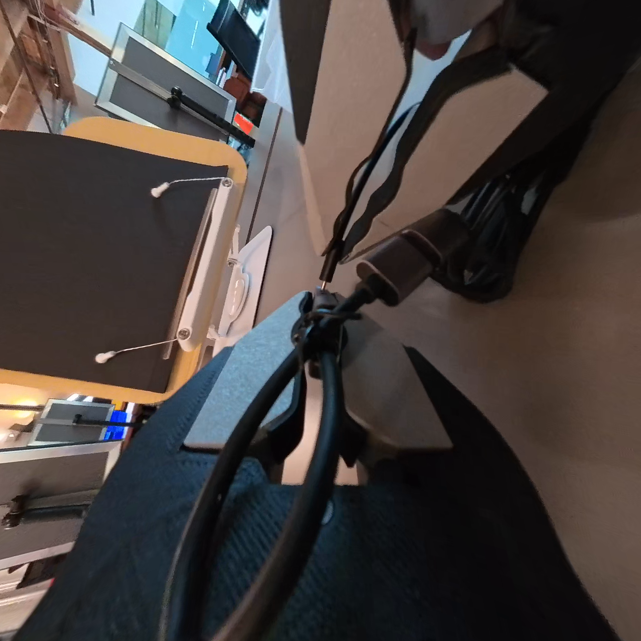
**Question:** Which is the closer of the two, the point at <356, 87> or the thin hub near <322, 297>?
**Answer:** The point at <356, 87>, by the look of it.

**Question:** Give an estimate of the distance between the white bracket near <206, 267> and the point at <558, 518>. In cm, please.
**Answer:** The distance is about 32.1 centimeters.

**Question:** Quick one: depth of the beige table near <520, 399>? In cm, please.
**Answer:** The camera is 11.4 centimeters from the beige table near <520, 399>.

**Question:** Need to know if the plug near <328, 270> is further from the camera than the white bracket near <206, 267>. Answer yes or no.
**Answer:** No.

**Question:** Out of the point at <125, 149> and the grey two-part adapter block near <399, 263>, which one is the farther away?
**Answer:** I think the point at <125, 149>.

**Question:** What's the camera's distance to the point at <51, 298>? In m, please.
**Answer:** Its depth is about 0.294 meters.

